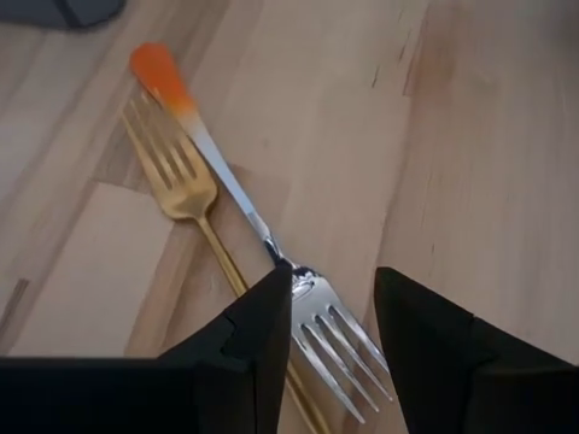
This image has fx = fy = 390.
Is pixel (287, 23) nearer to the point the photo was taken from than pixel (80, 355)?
no

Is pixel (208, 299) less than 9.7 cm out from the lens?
no

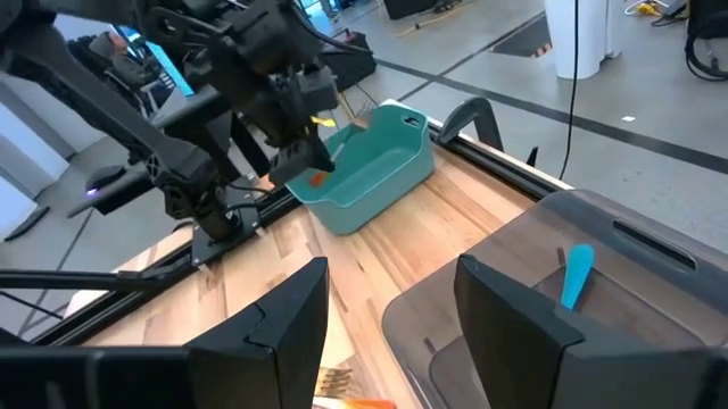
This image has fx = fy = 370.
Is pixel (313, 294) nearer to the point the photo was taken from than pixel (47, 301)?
yes

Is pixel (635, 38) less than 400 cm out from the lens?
yes

